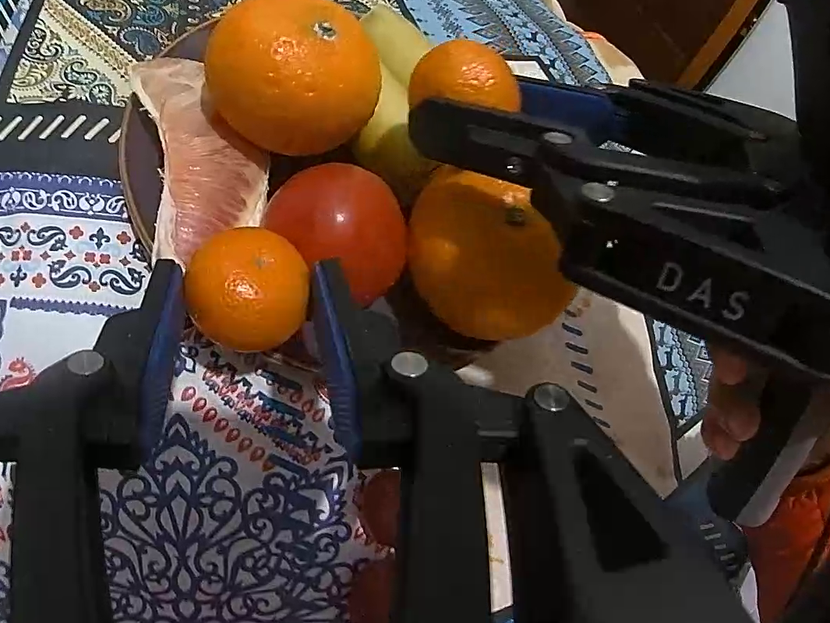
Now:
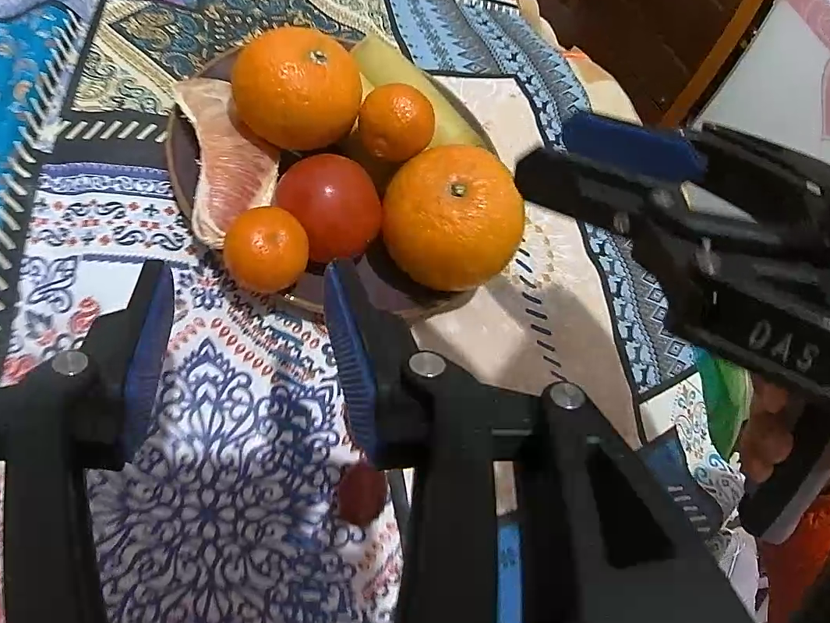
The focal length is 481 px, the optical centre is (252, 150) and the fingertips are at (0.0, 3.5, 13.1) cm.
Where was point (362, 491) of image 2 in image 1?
[378, 591]
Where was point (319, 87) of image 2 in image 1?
[326, 70]
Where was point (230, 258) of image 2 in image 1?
[203, 299]
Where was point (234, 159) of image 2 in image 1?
[209, 169]
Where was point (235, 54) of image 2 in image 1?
[211, 27]
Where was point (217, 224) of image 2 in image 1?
[185, 261]
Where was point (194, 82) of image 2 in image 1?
[158, 63]
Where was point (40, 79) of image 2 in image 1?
out of view
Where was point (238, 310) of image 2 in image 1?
[217, 375]
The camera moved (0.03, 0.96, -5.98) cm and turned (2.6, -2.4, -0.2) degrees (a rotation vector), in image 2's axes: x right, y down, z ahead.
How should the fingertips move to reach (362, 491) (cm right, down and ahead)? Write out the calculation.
In image 1: (378, 591)
Lens distortion: too large to triangulate
Depth by eye ≈ 14.4 cm
Right of the camera ≈ 4.1 cm
Down from the camera ≈ 12.8 cm
From the fingertips = (right, down, depth) - fingertips = (4.1, 12.8, 14.4) - (0.0, 3.5, 13.1) = (4.1, 9.3, 1.3) cm
If I closed now, would that point be between the fingertips? no
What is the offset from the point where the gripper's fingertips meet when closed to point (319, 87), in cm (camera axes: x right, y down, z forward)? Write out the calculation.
In image 1: (326, 70)
Lens distortion: small
Corrected for the turn = (326, 70) rotated by (-2.6, 2.4, 0.2) degrees = (346, 92)
Parallax in x = 346 - 319 = 27 px
Pixels from centre = 346 - 252 = 94 px
Depth = (focal length * move right - pixels from centre * move ahead) / parallax = (481 * 0.03 - 94 * (-5.98)) / 27 = (14.43 - (-562.12)) / 27 = 576.55 / 27 = 21.4 cm
Right of the camera = (x - centre x) * depth / focal length = (319 - 252) * 21.4 / 481 = 3.0 cm
Down from the camera = (y - centre y) * depth / focal length = (87 - 150) * 21.4 / 481 = -2.8 cm
From the fingertips = (right, down, depth) - fingertips = (3.0, -2.8, 21.4) - (0.0, 3.5, 13.1) = (3.0, -6.3, 8.3) cm
If I closed now, would that point be between the fingertips? no
